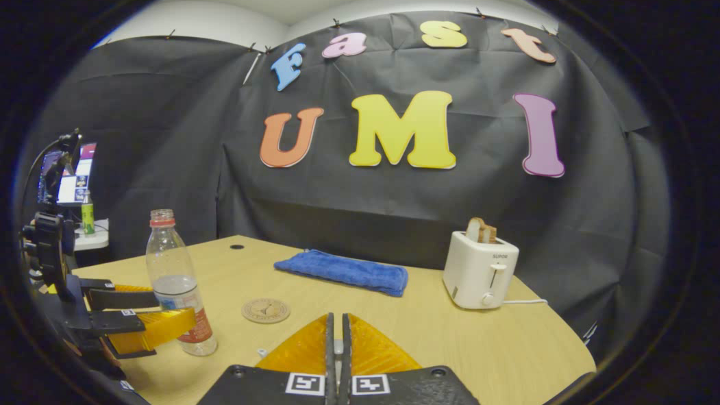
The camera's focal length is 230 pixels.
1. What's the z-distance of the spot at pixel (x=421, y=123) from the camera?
62 cm.
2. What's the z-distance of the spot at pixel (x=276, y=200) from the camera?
80 cm.
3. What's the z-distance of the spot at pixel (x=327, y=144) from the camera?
76 cm.
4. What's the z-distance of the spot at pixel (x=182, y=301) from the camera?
16 cm.
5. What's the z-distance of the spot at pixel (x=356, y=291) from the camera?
47 cm.
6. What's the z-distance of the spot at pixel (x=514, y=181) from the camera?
50 cm.
